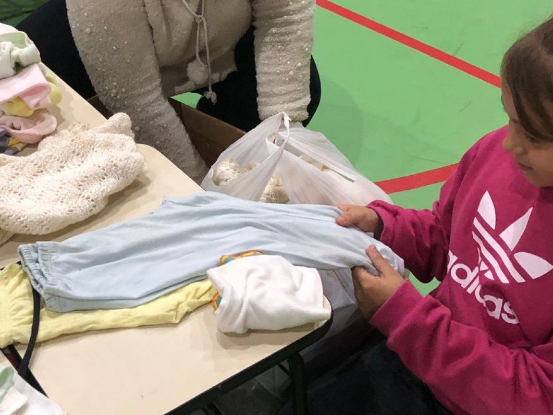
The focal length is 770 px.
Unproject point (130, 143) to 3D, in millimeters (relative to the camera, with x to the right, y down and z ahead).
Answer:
(-283, -124, 1475)

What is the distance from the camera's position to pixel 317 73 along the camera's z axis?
2.46 meters

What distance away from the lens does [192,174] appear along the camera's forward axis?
7.09 ft

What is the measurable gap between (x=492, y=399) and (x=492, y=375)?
38 mm

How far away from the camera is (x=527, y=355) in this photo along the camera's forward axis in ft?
4.26

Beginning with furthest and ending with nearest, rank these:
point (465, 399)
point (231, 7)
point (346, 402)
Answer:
point (231, 7), point (346, 402), point (465, 399)

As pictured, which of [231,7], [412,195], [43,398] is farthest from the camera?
[412,195]

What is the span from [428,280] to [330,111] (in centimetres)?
128

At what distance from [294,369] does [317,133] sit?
752 millimetres

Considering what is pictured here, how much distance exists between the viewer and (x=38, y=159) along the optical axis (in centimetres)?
143

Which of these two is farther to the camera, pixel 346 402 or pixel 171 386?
pixel 346 402

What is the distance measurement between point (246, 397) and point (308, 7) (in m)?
1.06

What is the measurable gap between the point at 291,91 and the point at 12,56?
0.83m

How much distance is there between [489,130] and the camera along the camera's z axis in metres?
2.82

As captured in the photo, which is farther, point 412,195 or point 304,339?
point 412,195

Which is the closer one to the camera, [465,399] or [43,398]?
[43,398]

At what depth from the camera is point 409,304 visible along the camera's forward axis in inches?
53.5

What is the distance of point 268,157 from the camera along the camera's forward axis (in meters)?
1.76

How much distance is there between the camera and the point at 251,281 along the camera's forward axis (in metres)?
1.21

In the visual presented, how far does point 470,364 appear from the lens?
4.32 ft

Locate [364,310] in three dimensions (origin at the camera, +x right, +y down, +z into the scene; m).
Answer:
(0.15, 0.18, 1.43)

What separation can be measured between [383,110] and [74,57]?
1224mm

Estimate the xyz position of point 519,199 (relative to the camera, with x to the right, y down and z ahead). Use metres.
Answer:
(0.41, -0.02, 1.38)
